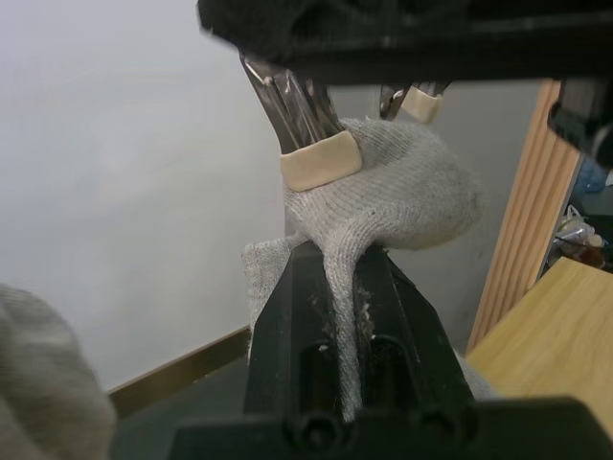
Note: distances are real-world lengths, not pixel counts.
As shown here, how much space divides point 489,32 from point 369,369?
0.188 feet

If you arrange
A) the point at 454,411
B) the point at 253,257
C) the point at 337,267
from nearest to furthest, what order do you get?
the point at 454,411
the point at 337,267
the point at 253,257

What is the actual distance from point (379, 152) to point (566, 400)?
0.201 ft

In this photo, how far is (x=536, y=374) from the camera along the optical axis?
0.30 m

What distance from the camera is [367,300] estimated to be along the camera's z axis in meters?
0.07

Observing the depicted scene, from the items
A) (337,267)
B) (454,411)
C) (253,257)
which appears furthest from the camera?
(253,257)

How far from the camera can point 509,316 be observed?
354 millimetres

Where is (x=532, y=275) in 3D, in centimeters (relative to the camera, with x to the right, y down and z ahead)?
(22.9, 4.9, 38.8)

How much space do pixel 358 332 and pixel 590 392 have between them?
316mm

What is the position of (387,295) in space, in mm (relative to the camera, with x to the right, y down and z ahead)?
(14, 12, 67)

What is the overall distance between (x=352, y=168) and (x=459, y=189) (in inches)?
1.03

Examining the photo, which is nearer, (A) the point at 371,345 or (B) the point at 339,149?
(A) the point at 371,345

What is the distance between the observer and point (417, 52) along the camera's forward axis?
64 mm

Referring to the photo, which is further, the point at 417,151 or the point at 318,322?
the point at 417,151

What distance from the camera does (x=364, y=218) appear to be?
8.1 centimetres

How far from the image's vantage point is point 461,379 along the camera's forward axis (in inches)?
2.29

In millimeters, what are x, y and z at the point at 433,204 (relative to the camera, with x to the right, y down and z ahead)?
(28, -6, 87)

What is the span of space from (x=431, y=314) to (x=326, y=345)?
2.0cm

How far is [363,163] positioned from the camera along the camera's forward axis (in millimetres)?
91

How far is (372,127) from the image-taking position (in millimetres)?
95

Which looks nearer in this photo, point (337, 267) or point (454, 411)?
point (454, 411)

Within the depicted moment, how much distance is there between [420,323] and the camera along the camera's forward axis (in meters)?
0.07

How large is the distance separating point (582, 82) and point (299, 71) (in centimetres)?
5.9
